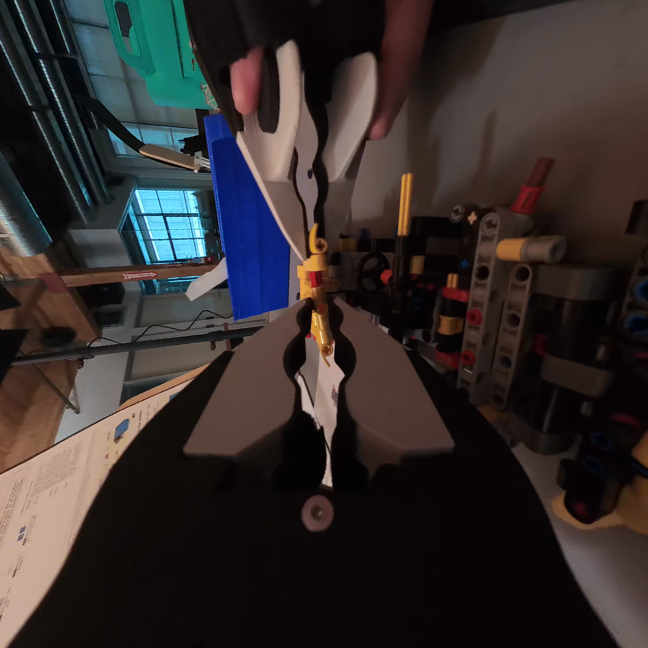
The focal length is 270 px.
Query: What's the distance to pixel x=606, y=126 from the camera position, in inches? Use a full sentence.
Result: The z-distance from the camera to pixel x=606, y=126 is 3 in.
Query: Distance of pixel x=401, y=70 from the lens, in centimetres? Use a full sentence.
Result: The z-distance from the camera to pixel x=401, y=70 is 10 cm.
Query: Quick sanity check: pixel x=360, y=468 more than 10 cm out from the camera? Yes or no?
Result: yes
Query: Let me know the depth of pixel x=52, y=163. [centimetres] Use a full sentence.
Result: The distance between the lens and pixel x=52, y=163 is 419 cm.
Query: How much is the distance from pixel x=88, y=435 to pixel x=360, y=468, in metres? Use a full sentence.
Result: The distance of pixel x=88, y=435 from pixel x=360, y=468 is about 0.49 m.
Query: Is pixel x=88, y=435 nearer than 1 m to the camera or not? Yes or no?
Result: yes
